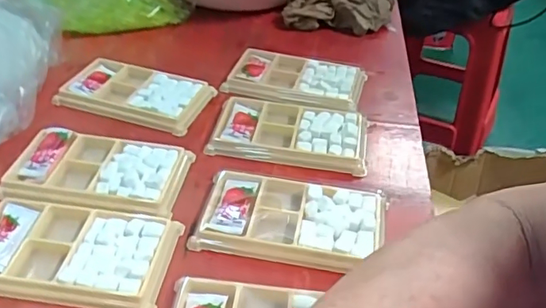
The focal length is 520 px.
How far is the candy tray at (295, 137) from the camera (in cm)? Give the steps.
Edge pixels: (216, 123), (366, 146)
Physical span ≈ 13.6 cm
Span in the image = √((366 − 216)² + (146 − 123)²) = 152 px
Distance from the camera = focal length × physical span / span in the image = 520 × 13.6 / 152 = 46.5 cm
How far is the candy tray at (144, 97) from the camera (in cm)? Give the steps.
Edge pixels: (51, 101), (217, 92)
Physical span ≈ 16.0 cm
Span in the image = √((217 − 51)² + (101 − 92)²) = 166 px
Distance from the camera = focal length × physical span / span in the image = 520 × 16.0 / 166 = 50.1 cm
